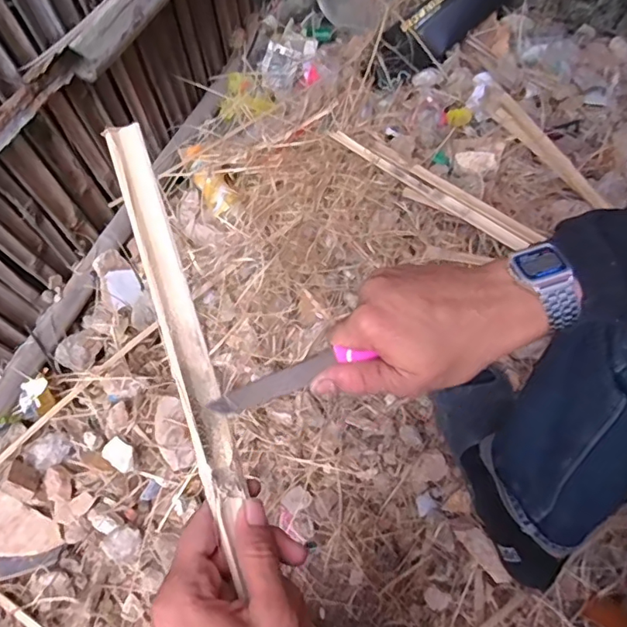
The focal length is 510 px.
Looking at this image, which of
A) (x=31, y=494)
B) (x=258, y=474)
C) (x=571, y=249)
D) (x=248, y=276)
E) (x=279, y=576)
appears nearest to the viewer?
(x=279, y=576)

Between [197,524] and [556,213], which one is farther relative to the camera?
[556,213]

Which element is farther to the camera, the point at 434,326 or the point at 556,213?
the point at 556,213

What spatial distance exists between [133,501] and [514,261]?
0.67 m

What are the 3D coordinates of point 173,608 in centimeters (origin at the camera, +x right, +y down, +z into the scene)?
(-7.3, 15.3, 26.7)

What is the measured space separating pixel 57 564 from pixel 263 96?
934mm

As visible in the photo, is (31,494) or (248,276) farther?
(248,276)

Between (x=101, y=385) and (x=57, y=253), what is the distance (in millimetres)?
235

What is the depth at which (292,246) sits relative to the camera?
929 mm

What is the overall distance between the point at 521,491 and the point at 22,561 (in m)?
0.68

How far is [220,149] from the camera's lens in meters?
0.97

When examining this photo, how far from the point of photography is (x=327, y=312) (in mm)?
845

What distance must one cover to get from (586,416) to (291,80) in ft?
2.95

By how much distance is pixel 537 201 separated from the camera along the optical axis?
3.132 ft

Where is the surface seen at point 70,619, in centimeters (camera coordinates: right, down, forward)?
(-33.3, 41.9, 69.3)

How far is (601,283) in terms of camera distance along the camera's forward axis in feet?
1.05

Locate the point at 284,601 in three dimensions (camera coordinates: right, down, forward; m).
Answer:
(-0.016, 0.151, 0.274)

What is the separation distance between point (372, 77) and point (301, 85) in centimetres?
14.4

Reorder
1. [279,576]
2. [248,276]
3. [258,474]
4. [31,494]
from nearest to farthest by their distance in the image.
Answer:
[279,576] → [31,494] → [258,474] → [248,276]

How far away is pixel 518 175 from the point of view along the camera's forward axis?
0.98 meters

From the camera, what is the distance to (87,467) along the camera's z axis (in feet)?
2.47

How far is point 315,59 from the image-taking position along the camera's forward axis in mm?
1064

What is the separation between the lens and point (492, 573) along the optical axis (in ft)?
2.45
